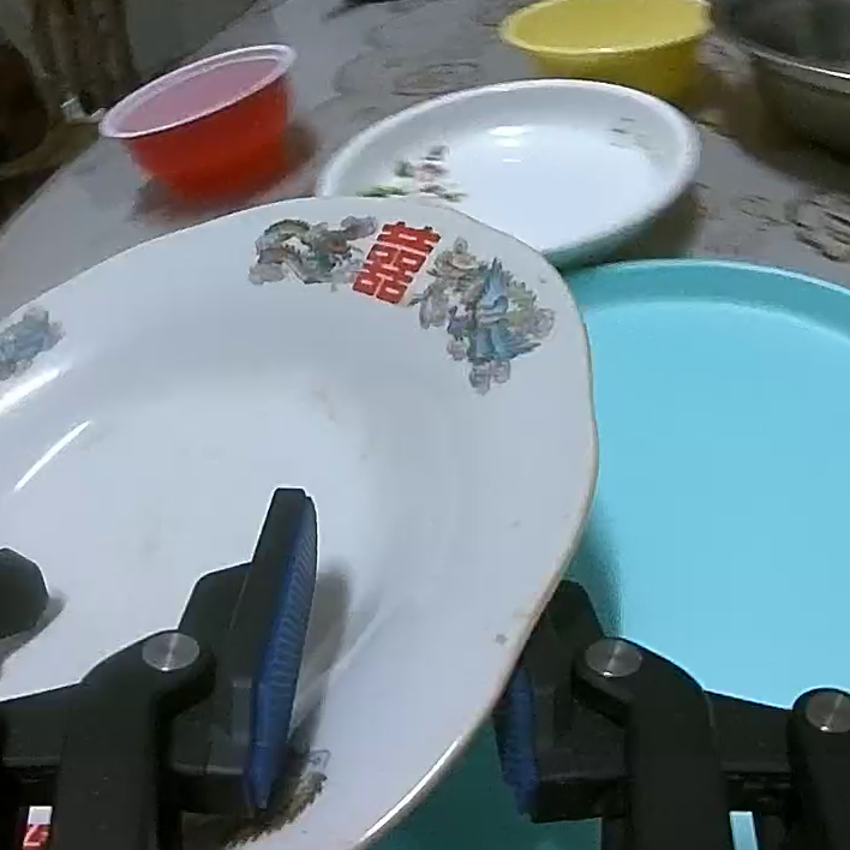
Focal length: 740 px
In which direction, left or right, would the red bowl at [209, 125] travel across the frame if it were taken away from the middle?
A) left
B) right
A) left
To slide the red bowl at [209, 125] toward the centre of the photo, which side of it should I push, left or right?
A) left
B) right
A) left
